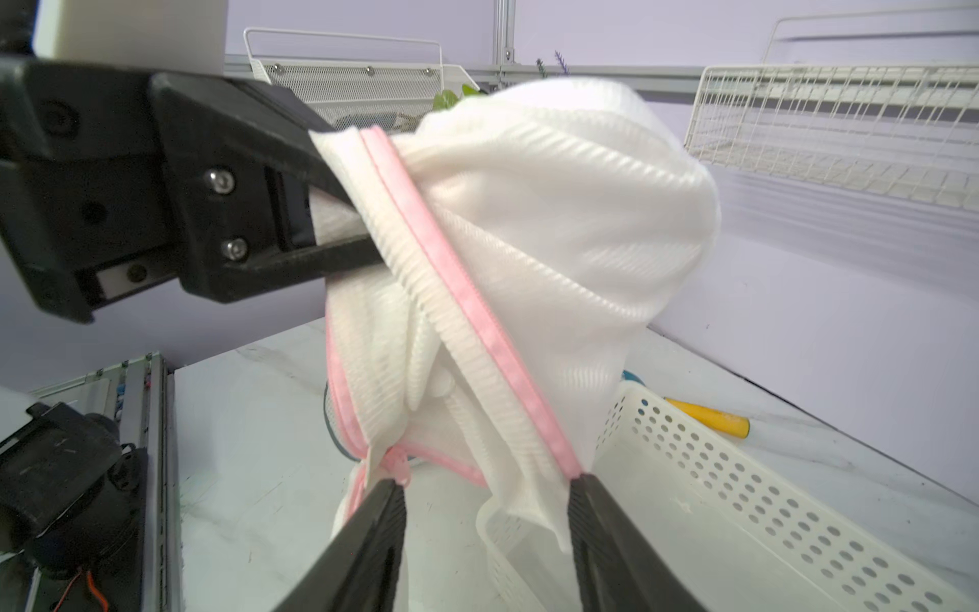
Determine whether the basket near 756,546 is within 230 mm of the end-effector fingertips. (yes/no)

no

